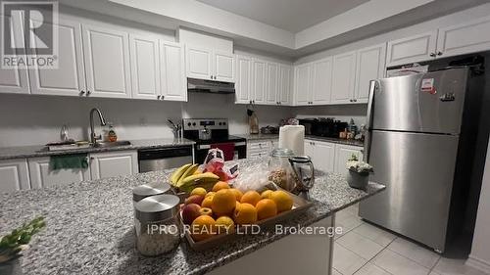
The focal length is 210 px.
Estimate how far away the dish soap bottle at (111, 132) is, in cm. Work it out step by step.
Edge pixels: (109, 124), (113, 142)
True span ≈ 23.1 cm
Apparent span = √((113 - 109)² + (142 - 124)²) = 18 px
Distance = focal length × true span / apparent span = 210 × 23.1 / 18 = 269.5 cm
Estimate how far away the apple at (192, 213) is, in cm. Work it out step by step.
Edge pixels: (190, 203), (190, 224)
True span ≈ 6.8 cm
Apparent span = 224 - 203 = 21 px
Distance = focal length × true span / apparent span = 210 × 6.8 / 21 = 68.0 cm
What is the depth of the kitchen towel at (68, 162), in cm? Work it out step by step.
Edge pixels: (48, 163), (88, 161)
True span ≈ 38.6 cm
Apparent span = √((88 - 48)² + (163 - 161)²) = 40 px
Distance = focal length × true span / apparent span = 210 × 38.6 / 40 = 202.7 cm
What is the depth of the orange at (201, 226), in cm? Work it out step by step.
Edge pixels: (202, 214), (202, 240)
True span ≈ 7.6 cm
Apparent span = 240 - 214 = 26 px
Distance = focal length × true span / apparent span = 210 × 7.6 / 26 = 61.4 cm
